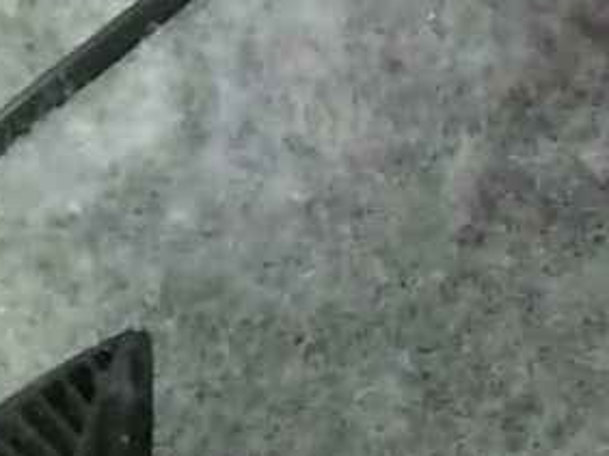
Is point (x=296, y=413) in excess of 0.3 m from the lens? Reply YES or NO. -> NO
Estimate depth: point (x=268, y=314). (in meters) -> roughly 0.139 m
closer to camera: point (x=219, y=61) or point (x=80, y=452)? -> point (x=80, y=452)
